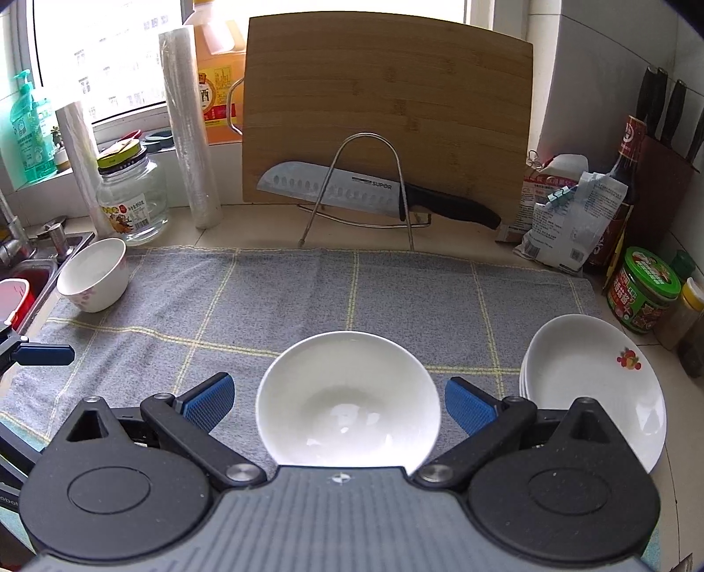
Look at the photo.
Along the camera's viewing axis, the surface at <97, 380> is 10.5 in out.
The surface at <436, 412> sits 7.3 in from the camera.
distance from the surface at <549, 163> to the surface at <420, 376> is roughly 15.4 in
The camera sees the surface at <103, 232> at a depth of 18.0 in.
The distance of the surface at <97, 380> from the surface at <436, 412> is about 12.7 in.
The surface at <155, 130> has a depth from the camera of 19.8 in.
